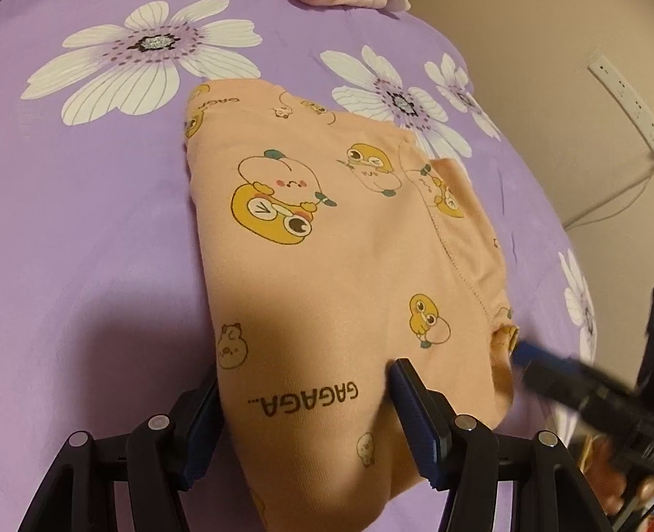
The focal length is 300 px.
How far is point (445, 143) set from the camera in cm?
32.1

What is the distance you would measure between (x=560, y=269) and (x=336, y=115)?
1.317ft

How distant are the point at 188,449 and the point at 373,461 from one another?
2.36 inches

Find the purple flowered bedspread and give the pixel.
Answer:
(56, 225)

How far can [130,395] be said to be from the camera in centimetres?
8.6

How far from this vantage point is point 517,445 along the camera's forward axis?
0.061 metres

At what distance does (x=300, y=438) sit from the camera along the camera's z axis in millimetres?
76

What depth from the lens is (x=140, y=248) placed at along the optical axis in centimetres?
11.3

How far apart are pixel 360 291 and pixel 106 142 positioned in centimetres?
16.2

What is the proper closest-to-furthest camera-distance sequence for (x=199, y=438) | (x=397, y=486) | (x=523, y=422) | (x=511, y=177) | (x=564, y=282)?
(x=199, y=438)
(x=397, y=486)
(x=523, y=422)
(x=564, y=282)
(x=511, y=177)

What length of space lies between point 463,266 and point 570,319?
29.8 centimetres

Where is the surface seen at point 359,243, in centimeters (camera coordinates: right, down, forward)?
(1.4, -1.0, 12.6)

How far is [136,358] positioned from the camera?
9.3 cm

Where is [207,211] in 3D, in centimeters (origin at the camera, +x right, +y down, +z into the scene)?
(-4.4, -2.1, 10.5)

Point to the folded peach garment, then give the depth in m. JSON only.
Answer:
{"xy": [343, 255], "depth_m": 0.116}

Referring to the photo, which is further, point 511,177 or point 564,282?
point 511,177

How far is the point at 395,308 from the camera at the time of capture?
125 mm

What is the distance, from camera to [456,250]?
0.171 meters

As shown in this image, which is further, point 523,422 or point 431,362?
point 523,422
